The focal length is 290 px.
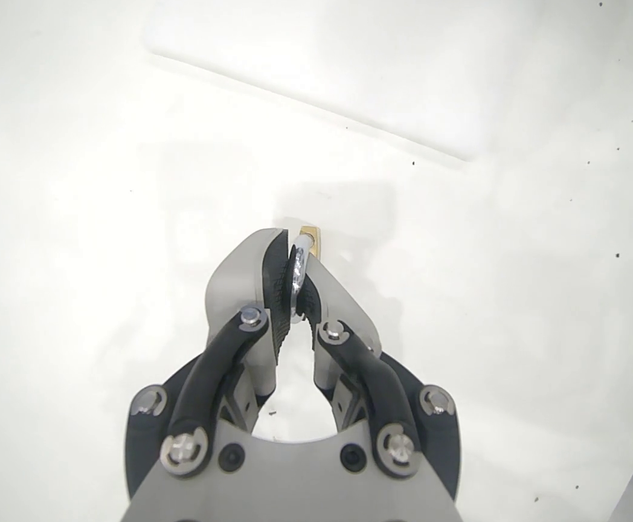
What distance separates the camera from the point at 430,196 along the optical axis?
0.170m

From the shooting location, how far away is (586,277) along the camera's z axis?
177mm

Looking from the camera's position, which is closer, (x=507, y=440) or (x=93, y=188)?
(x=93, y=188)

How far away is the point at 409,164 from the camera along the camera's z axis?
168 mm

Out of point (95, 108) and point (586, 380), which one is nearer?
point (95, 108)

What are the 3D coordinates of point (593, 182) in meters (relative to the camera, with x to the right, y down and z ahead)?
(0.165, -0.046, 0.170)

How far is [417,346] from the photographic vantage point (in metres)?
0.183

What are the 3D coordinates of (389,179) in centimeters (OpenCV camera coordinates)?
(4.2, -4.7, 16.9)

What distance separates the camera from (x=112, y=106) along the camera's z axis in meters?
0.164

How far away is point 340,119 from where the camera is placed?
0.164 m

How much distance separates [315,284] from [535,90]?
0.176 m

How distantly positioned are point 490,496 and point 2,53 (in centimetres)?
45.5

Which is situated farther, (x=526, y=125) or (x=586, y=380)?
(x=586, y=380)

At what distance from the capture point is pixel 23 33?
0.523 feet

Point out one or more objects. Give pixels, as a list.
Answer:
- lock [304,241]

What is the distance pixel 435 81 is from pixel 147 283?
211mm

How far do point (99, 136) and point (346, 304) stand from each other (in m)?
0.186

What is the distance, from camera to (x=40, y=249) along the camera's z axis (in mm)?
176
